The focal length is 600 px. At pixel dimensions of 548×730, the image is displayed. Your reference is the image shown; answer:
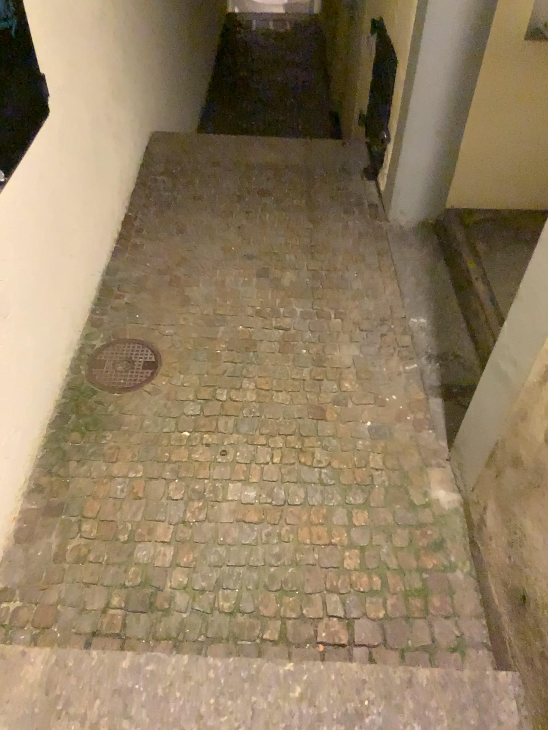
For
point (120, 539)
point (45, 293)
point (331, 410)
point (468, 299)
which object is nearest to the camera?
point (120, 539)

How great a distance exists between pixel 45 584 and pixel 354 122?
9.67 ft

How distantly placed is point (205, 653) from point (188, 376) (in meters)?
1.07

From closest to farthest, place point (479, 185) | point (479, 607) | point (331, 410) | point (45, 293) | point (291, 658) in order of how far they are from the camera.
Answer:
1. point (291, 658)
2. point (479, 607)
3. point (45, 293)
4. point (331, 410)
5. point (479, 185)

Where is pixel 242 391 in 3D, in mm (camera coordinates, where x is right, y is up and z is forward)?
(-116, -128, 2307)

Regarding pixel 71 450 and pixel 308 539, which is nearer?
pixel 308 539

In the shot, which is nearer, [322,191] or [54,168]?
[54,168]

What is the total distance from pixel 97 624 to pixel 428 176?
2.34 metres

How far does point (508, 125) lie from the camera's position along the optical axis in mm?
2686

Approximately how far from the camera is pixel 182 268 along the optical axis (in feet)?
9.29

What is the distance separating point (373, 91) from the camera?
3.36 m

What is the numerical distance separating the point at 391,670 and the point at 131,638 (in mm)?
701

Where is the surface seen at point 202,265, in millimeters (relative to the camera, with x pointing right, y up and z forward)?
(-333, 437, 2854)

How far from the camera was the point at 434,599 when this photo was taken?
173 centimetres

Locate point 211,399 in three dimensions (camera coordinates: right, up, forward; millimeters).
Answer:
(-233, -158, 2275)

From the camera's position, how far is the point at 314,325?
8.44ft

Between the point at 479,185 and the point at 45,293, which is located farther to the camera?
the point at 479,185

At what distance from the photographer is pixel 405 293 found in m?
2.70

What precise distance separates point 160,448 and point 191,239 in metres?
1.26

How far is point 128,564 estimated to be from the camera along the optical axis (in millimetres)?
1812

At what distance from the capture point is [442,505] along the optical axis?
1.95 meters

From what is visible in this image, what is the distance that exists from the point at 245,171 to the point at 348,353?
1.57 m

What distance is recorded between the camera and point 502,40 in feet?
8.00
